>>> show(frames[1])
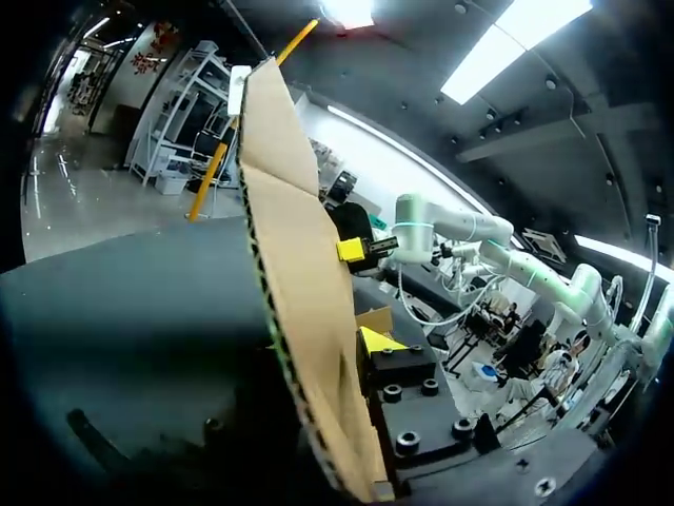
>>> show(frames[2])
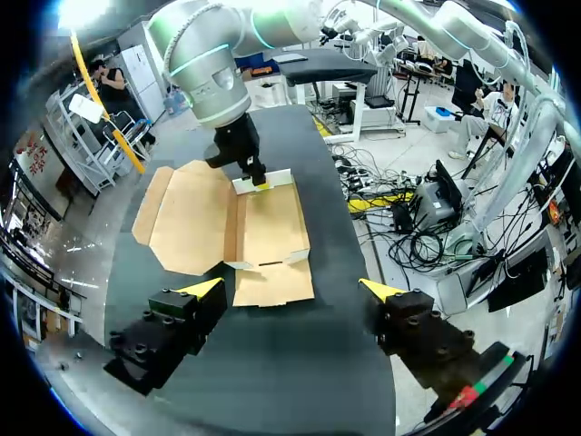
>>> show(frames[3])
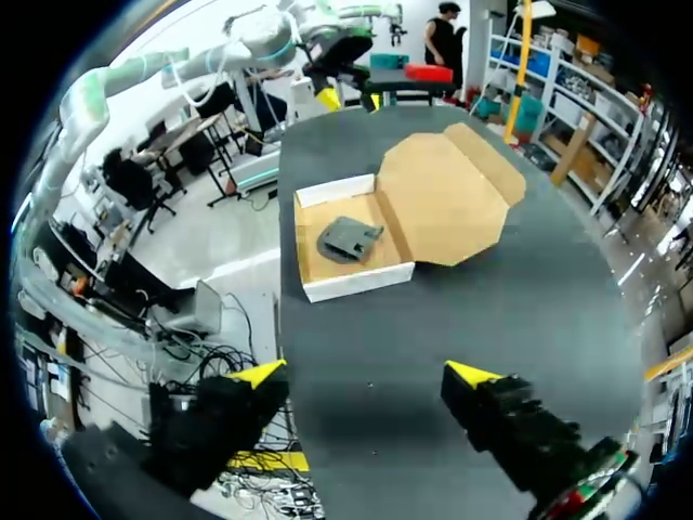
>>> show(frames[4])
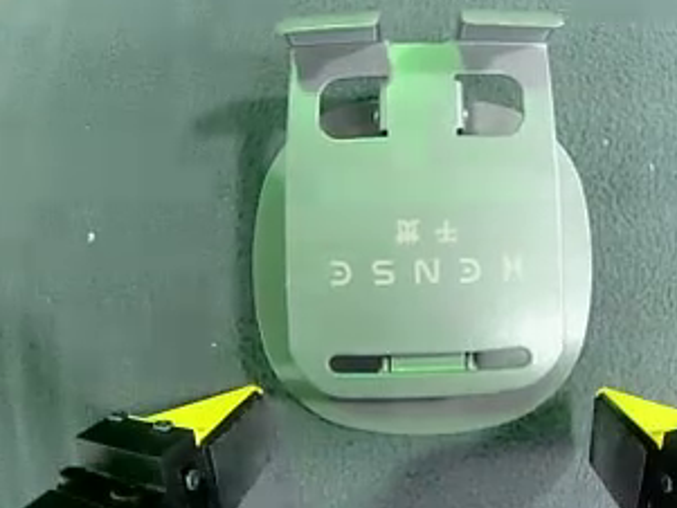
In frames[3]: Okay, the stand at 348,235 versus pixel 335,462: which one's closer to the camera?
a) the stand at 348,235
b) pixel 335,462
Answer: b) pixel 335,462
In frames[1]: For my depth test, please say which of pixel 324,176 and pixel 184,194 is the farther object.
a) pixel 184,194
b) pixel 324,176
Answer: b) pixel 324,176
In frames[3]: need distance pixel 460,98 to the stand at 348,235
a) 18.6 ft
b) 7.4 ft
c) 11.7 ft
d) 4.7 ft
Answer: c) 11.7 ft
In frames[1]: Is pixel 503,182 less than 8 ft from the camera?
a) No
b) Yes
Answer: a) No
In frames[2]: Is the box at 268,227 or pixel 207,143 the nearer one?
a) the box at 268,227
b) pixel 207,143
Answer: a) the box at 268,227
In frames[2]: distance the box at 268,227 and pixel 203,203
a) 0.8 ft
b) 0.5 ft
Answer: b) 0.5 ft
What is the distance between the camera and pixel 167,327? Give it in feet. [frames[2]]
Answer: 0.2 ft.
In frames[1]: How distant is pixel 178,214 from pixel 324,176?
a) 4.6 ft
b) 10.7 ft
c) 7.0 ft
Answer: b) 10.7 ft
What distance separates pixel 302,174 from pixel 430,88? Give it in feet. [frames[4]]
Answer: 0.1 ft.
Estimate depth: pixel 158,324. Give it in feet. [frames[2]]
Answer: 0.2 ft.
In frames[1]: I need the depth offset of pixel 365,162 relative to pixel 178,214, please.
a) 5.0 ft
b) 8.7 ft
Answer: b) 8.7 ft
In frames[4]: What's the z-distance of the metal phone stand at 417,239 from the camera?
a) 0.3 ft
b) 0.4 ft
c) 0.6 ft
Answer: a) 0.3 ft
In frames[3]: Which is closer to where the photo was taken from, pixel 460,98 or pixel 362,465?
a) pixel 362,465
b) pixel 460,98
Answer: a) pixel 362,465
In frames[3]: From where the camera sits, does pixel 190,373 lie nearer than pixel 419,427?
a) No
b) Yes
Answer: a) No
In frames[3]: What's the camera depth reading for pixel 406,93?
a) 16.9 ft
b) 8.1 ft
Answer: b) 8.1 ft
